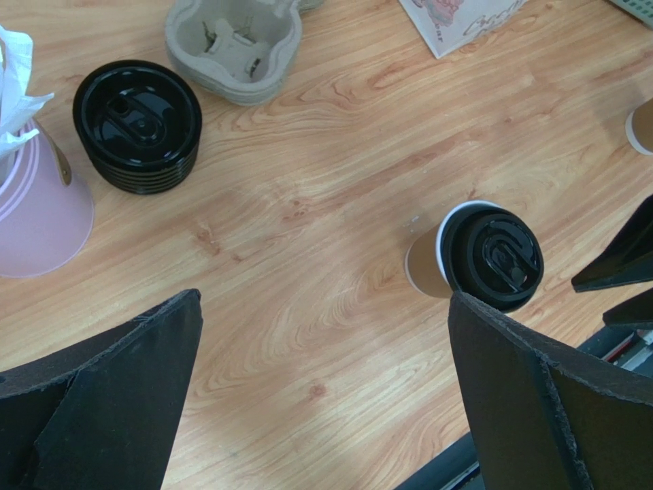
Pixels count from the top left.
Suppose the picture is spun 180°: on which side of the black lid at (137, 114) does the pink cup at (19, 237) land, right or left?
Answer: right
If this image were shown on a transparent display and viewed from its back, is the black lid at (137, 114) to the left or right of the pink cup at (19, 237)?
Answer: left
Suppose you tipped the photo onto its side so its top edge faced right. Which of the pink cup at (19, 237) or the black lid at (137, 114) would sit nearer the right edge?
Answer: the black lid
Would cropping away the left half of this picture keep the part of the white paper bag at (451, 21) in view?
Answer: yes
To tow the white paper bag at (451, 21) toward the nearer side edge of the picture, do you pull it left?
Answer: no
